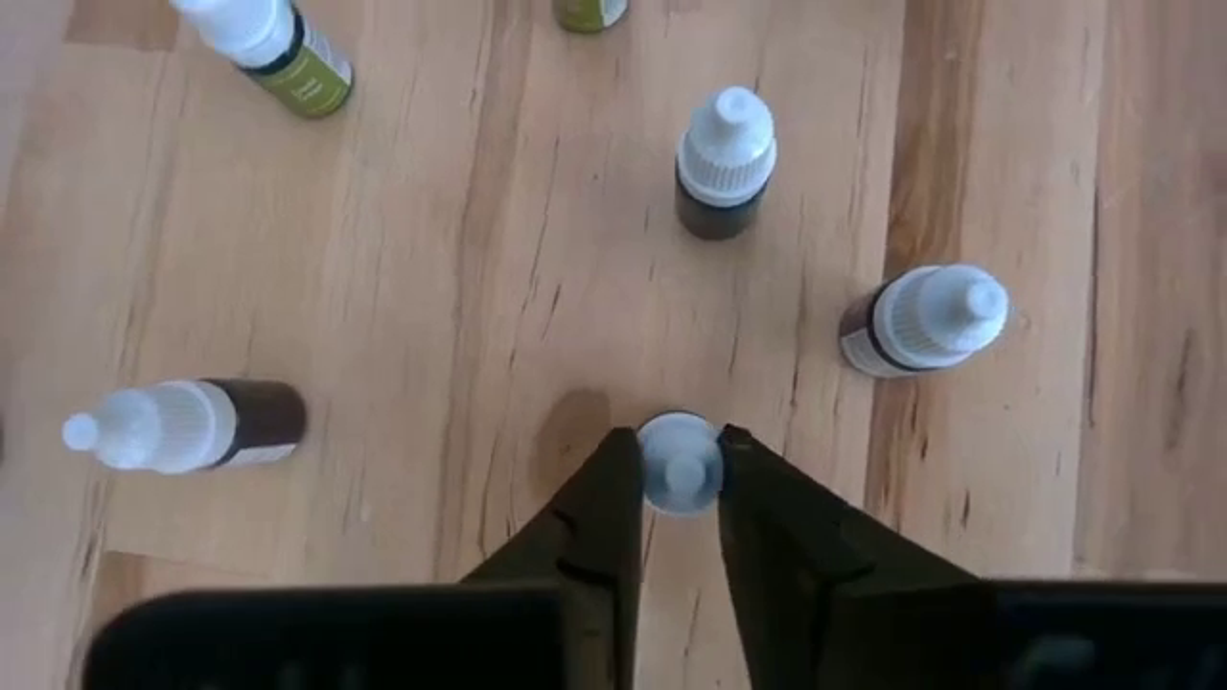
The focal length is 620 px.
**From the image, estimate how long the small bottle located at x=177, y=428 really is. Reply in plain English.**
The estimated length of the small bottle located at x=177, y=428 is 47 mm.

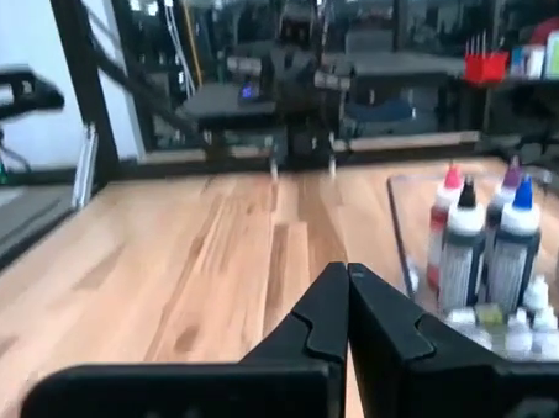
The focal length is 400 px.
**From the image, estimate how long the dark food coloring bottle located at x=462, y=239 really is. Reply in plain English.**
The estimated length of the dark food coloring bottle located at x=462, y=239 is 111 mm.

